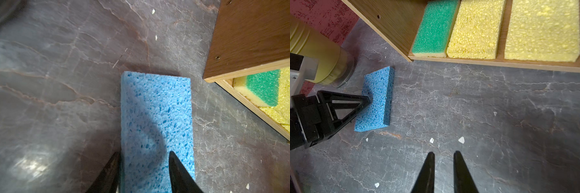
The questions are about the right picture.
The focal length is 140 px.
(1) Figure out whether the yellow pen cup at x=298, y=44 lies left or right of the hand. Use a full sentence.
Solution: The yellow pen cup at x=298, y=44 is positioned to the gripper's left.
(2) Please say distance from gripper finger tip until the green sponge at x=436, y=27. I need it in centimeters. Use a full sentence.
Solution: The green sponge at x=436, y=27 sits 21.1 centimeters from the gripper's fingertips.
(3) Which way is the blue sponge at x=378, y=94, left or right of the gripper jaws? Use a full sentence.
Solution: Compared with the jaws, the blue sponge at x=378, y=94 is off to the left.
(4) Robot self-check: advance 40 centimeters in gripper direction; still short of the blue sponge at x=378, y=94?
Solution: no
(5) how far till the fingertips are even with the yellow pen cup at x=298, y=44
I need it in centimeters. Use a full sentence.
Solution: For the fingertips to be even with the yellow pen cup at x=298, y=44, the arm must advance 22.1 centimeters.
